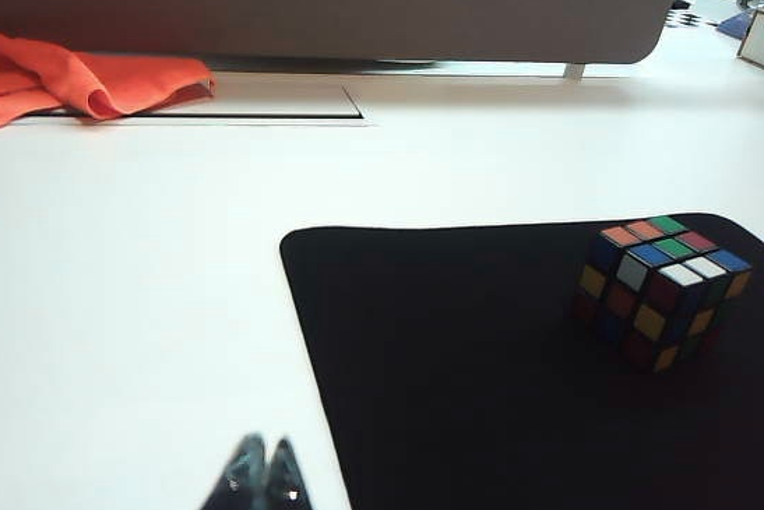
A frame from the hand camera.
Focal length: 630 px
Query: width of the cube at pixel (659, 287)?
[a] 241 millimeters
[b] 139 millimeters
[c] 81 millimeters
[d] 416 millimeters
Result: c
